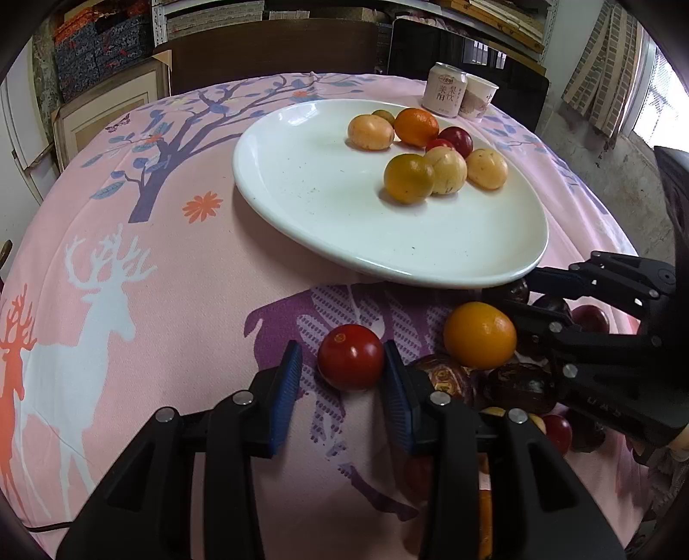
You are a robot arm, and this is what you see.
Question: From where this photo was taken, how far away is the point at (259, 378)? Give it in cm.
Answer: The point at (259, 378) sits 9.3cm from the camera.

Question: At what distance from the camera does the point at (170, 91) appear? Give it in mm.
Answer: The point at (170, 91) is at a depth of 647mm.

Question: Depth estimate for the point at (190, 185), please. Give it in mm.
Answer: In camera coordinates, the point at (190, 185) has a depth of 190mm.

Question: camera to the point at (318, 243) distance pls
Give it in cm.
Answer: The range from the camera to the point at (318, 243) is 11.5cm.

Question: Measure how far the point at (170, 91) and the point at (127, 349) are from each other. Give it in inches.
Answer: The point at (170, 91) and the point at (127, 349) are 42.2in apart.

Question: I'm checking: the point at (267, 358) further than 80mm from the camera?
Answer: yes

